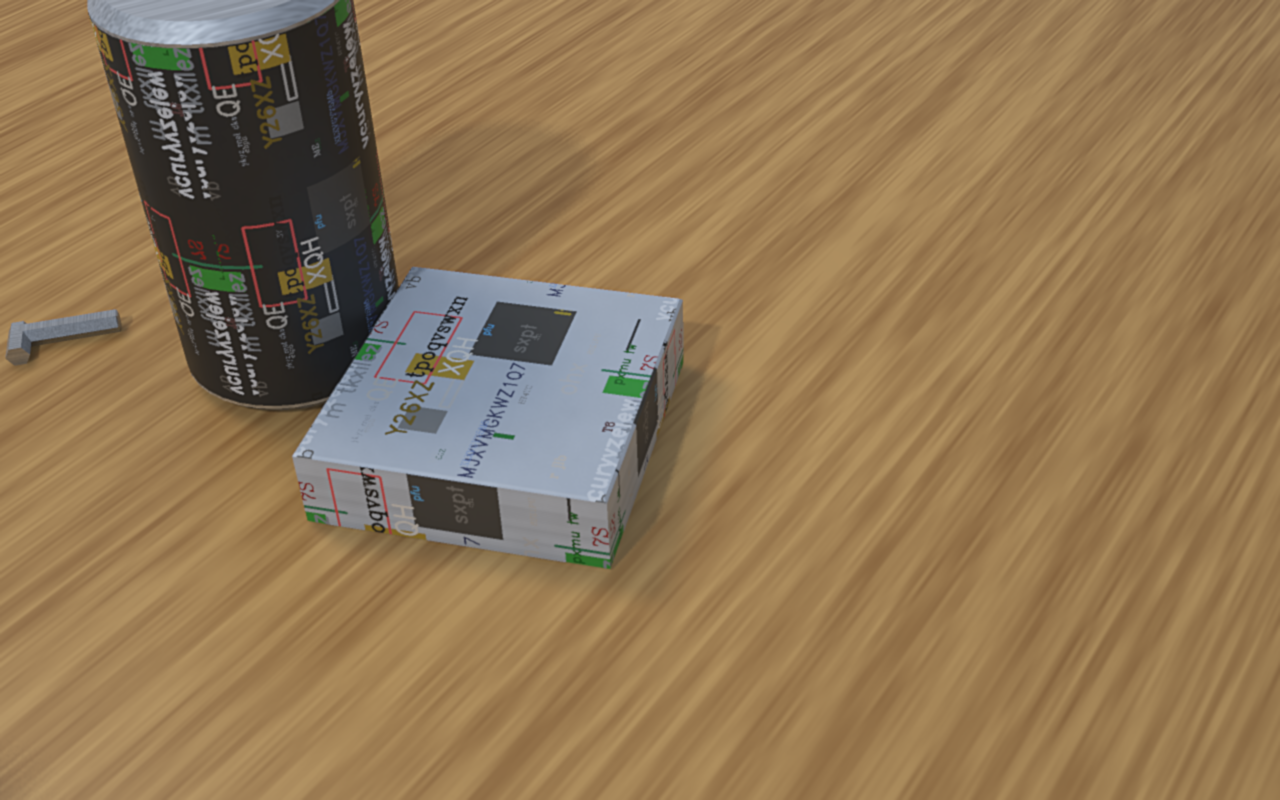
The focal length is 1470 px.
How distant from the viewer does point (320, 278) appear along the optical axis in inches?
15.89

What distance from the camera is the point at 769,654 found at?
13.99 inches

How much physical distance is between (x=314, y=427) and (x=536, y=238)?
5.41 inches

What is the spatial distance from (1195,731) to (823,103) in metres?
0.304

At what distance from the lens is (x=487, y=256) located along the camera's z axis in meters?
0.491

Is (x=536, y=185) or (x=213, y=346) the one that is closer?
(x=213, y=346)

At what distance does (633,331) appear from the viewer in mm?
415

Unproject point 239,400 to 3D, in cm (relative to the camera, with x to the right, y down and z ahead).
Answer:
(-11.6, 0.0, 42.6)

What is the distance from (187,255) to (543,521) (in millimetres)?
122

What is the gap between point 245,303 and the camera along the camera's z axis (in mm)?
402

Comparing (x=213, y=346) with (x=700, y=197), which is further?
(x=700, y=197)

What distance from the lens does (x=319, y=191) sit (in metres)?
0.389

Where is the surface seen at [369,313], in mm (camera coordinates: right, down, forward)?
(-78, -25, 423)

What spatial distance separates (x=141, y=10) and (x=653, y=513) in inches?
7.11

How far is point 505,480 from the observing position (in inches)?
14.52

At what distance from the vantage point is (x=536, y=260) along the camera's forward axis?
488 millimetres

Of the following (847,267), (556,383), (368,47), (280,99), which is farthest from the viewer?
(368,47)

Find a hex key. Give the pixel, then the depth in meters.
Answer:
[58, 332], 0.457 meters
